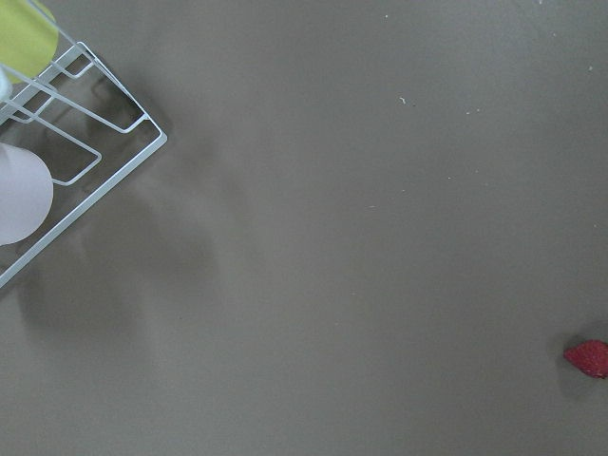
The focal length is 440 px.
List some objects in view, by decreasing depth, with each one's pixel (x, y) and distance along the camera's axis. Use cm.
white wire dish rack: [77, 116]; 43.6 cm
red strawberry: [590, 357]; 35.4 cm
yellow-green cup: [28, 43]; 33.5 cm
white cup: [26, 181]; 32.3 cm
white cup: [6, 86]; 28.3 cm

